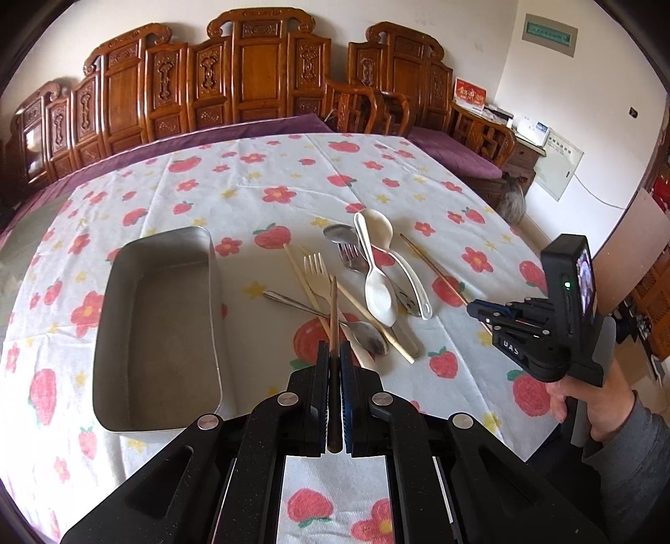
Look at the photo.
the cream fork at pixel (315, 268) further from lens than the white spoon at pixel (379, 293)
yes

does the flower-and-strawberry tablecloth at pixel (251, 180) sit closer to the lens than the white ladle at pixel (377, 228) does
no

Can you tell how far the surface at (240, 236) is from the camera, in cm? Answer in a sentence.
It's 32.6 cm away.

How far does the flower-and-strawberry tablecloth at pixel (251, 180) sit from the white ladle at pixel (377, 228), in cm? Tell me briefly.
Roughly 24.8 cm.

If I'm looking through this camera, how far away is the surface at (233, 404), in cm? Tell me briefly.
About 17.8 cm.

Report the depth value at the metal fork at pixel (350, 255). In cm, please. Answer in a sentence.
It's about 32.0 cm away.

How far does the carved wooden bench at pixel (251, 83) lie from the point of view of this shot, in cm? Answer in a sentence.
Its depth is about 89.9 cm.

